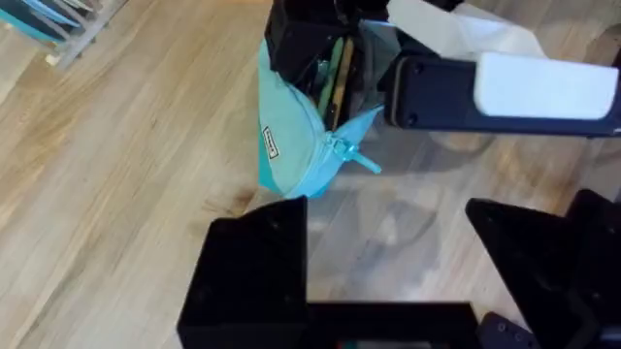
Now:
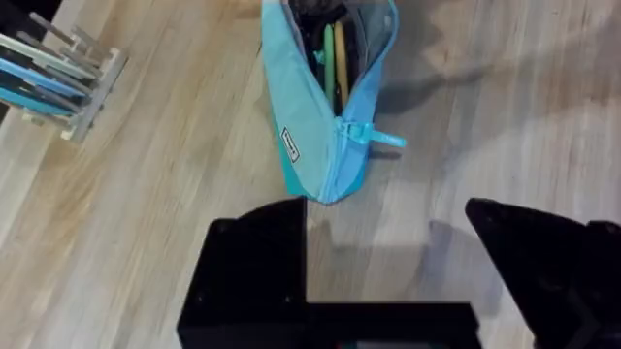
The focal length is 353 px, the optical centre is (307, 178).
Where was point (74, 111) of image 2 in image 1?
[63, 38]
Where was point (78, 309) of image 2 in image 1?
[38, 232]
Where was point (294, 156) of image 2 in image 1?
[272, 153]
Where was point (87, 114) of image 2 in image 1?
[77, 45]
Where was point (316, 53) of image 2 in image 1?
[319, 62]
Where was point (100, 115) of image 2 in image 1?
[90, 49]
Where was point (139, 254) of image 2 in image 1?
[106, 197]
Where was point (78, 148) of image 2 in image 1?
[61, 76]
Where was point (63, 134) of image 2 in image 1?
[48, 58]
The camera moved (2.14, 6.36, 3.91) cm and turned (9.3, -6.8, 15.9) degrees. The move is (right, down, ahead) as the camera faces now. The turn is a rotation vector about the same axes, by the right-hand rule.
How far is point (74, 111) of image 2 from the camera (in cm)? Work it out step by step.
Match in image 1: (63, 38)
Lens distortion: small
With the camera's turn undone = (63, 38) rotated by (-9.3, 6.8, -15.9) degrees = (109, 166)
Disparity in y = 166 − 111 = 55 px
Pixels from centre = 166 − 178 = -12 px
Depth = (focal length × move down − pixels from centre × move ahead) ÷ disparity = (353 × 6.36 − (-12) × 3.91) ÷ 55 = (2245.08 − (-46.92)) ÷ 55 = 2292 ÷ 55 = 41.7 cm
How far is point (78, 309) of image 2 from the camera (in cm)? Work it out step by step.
Match in image 1: (38, 232)
Lens distortion: small
With the camera's turn undone = (38, 232) rotated by (-9.3, 6.8, -15.9) degrees = (118, 351)
Disparity in y = 351 − 309 = 42 px
Pixels from centre = 351 − 178 = 173 px
Depth = (focal length × move down − pixels from centre × move ahead) ÷ disparity = (353 × 6.36 − 173 × 3.91) ÷ 42 = (2245.08 − 676.43) ÷ 42 = 1568.65 ÷ 42 = 37.3 cm
